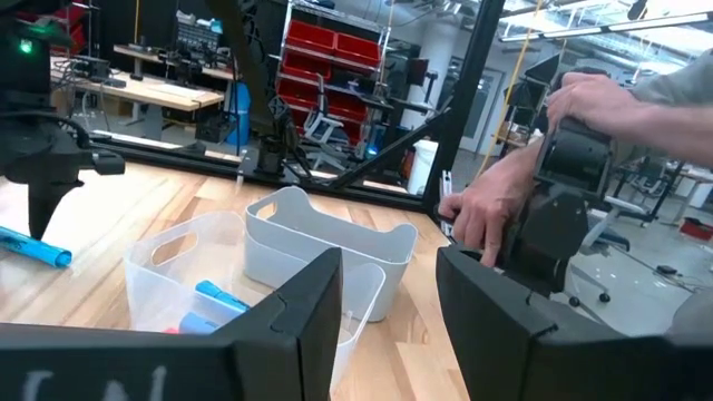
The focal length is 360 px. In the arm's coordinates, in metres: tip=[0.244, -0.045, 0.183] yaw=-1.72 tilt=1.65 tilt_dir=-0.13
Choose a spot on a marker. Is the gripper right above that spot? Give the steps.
Marker: at (32, 251)
Where the gripper would land: below the image
Gap right in the image ≈ -0.304 m
Gap up in the image ≈ 0.234 m
Image right, in the arm's axes = (cos(yaw), sin(yaw)) = (cos(-1.72), sin(-1.72)) = (-0.149, -0.989)
Image up, in the arm's axes = (-sin(yaw), cos(yaw)) = (0.989, -0.149)
Move = gap right * image right + gap up * image up = -0.304 * (-0.149, -0.989) + 0.234 * (0.989, -0.149) = (0.277, 0.266) m
Goal = tip + move = (0.244, -0.045) + (0.277, 0.266) = (0.521, 0.221) m
Distance to move = sqrt(0.277^2 + 0.266^2) = 0.384 m
Lined up (within 0.02 m)? 0.384 >= 0.02, so no
